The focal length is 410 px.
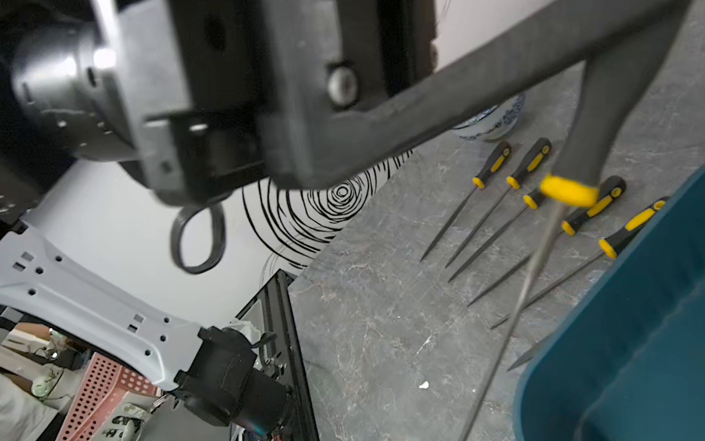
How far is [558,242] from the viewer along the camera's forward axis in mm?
386

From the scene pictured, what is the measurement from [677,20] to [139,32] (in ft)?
0.317

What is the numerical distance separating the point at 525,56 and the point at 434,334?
1.237ft

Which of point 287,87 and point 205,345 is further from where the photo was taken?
point 205,345

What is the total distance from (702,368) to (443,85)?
0.921 feet

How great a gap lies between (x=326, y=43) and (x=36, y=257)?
0.399m

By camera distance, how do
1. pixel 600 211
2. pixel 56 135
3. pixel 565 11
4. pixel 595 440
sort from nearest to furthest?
pixel 565 11 → pixel 56 135 → pixel 595 440 → pixel 600 211

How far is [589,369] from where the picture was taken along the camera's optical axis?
26.8 cm

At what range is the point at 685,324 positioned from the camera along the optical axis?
26.7 cm

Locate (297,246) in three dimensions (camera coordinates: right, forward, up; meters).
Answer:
(-0.104, 0.783, -0.048)

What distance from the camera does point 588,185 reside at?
8.4 centimetres

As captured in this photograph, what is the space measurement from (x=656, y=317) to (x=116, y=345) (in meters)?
0.453

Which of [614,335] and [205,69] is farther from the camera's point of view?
[614,335]

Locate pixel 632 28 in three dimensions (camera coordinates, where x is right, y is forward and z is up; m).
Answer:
(0.049, 0.073, 0.031)

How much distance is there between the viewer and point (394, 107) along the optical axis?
8.8 cm

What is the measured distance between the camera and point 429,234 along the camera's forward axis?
0.534 metres

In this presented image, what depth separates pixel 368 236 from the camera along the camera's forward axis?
2.101 feet

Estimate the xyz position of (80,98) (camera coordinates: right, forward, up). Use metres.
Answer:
(-0.090, 0.141, 0.037)

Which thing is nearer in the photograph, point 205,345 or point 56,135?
point 56,135

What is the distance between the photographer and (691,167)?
34.1 centimetres

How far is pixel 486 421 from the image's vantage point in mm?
327

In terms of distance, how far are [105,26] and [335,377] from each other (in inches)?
18.18

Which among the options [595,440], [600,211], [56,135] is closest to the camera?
[56,135]
